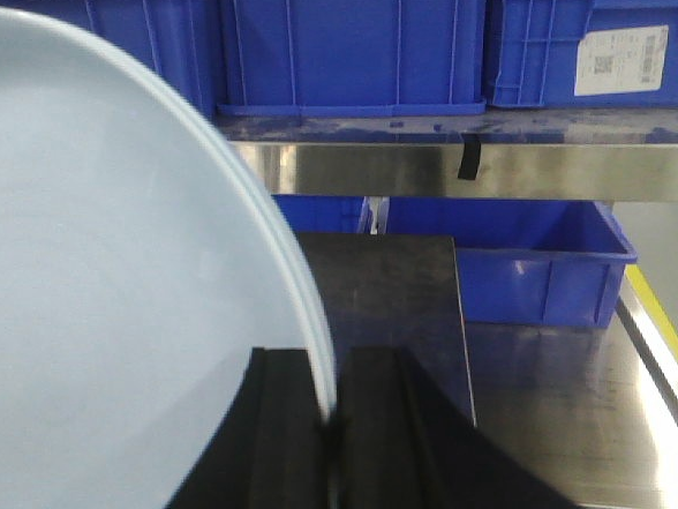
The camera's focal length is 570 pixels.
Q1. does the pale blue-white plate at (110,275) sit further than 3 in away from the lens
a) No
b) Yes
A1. b) Yes

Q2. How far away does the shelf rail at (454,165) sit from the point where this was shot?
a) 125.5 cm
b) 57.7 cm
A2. b) 57.7 cm

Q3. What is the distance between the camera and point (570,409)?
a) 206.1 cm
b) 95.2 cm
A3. b) 95.2 cm

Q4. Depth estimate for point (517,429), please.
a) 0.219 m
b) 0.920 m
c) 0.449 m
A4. b) 0.920 m

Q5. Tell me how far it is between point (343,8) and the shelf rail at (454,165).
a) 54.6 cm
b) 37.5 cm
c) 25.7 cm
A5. c) 25.7 cm

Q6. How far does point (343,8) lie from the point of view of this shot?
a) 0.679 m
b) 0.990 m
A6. a) 0.679 m

